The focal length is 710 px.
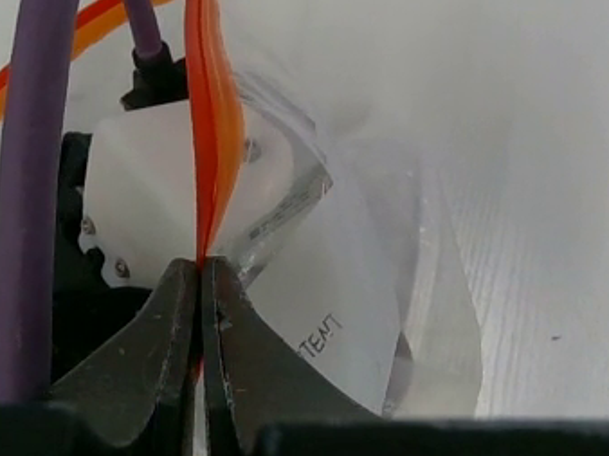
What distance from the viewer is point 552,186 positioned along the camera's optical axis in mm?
349

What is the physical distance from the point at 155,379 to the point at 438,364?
0.910 feet

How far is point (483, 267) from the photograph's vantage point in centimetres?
34.8

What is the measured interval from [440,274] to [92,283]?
18.5cm

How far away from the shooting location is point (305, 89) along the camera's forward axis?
1.143ft

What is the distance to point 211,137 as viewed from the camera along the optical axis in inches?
5.95

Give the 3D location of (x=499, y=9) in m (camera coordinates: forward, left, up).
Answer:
(0.349, -0.095, 0.106)

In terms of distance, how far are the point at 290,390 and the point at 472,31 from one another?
302 millimetres

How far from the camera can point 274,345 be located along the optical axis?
0.098m

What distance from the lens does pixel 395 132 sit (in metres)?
0.348

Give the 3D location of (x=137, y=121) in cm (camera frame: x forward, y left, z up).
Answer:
(17.8, 4.3, 2.7)

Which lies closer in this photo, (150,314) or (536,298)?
(150,314)

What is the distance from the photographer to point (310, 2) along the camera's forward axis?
34.9 centimetres

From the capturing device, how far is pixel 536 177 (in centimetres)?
34.9

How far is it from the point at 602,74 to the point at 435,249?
11.6 cm

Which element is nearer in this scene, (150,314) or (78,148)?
(150,314)

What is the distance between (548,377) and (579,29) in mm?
166

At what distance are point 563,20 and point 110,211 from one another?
0.836 ft

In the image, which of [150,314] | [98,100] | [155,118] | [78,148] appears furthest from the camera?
[98,100]

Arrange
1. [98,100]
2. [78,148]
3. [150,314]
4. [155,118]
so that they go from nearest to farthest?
[150,314] < [155,118] < [78,148] < [98,100]

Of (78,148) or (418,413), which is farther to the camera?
(418,413)

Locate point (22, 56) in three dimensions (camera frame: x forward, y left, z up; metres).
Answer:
(0.084, 0.035, 0.021)

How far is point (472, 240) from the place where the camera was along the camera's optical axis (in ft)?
1.143
